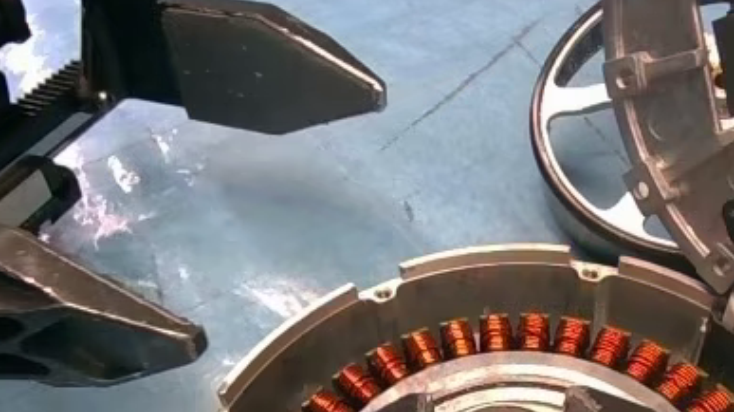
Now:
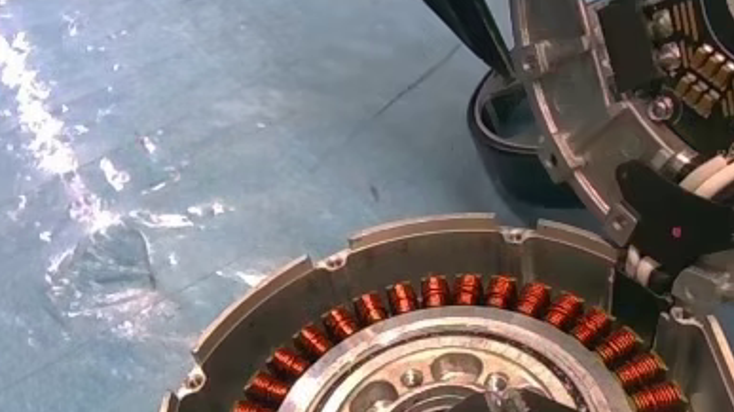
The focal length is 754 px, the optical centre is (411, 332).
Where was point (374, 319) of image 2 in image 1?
[427, 362]
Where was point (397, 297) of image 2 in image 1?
[453, 336]
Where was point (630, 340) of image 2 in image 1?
[727, 402]
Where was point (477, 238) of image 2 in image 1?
[545, 272]
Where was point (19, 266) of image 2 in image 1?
hidden
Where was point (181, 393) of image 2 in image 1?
out of view
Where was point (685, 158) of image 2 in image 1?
out of view
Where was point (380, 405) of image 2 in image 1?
out of view
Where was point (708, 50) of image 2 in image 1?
out of view
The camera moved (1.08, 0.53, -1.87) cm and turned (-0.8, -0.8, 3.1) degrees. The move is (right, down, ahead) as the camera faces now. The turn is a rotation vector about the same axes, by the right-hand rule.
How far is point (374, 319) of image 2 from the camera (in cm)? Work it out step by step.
In image 1: (427, 362)
Lens distortion: small
Without the rotation = (427, 362) rotated by (0.8, 0.8, -3.1) degrees = (439, 350)
Shift in x = 439 - 374 = 65 px
Pixels from centre = 439 - 411 = 28 px
Depth = (focal length * move right - pixels from centre * move ahead) / shift = (754 * 1.08 - 28 * (-1.87)) / 65 = (814.32 - (-52.36)) / 65 = 866.68 / 65 = 13.3 cm
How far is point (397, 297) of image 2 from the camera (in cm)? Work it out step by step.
In image 1: (453, 336)
Lens distortion: small
Without the rotation = (453, 336) rotated by (0.8, 0.8, -3.1) degrees = (463, 323)
Shift in x = 463 - 397 = 66 px
Pixels from centre = 463 - 411 = 52 px
Depth = (focal length * move right - pixels from centre * move ahead) / shift = (754 * 1.08 - 52 * (-1.87)) / 66 = (814.32 - (-97.24)) / 66 = 911.56 / 66 = 13.8 cm
